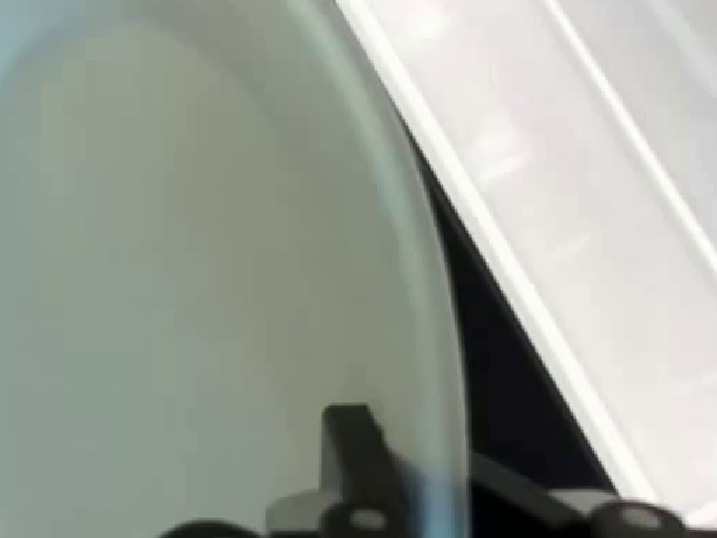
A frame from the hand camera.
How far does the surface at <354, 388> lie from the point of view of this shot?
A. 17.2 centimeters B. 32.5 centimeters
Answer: A
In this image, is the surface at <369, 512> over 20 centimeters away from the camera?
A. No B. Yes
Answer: A
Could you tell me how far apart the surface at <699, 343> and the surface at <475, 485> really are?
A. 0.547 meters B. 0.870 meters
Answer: A
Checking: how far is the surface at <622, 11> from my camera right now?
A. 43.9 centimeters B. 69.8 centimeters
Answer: B
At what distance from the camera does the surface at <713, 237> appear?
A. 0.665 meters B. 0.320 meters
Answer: A
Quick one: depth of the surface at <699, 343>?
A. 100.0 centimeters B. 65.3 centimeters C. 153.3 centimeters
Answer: B
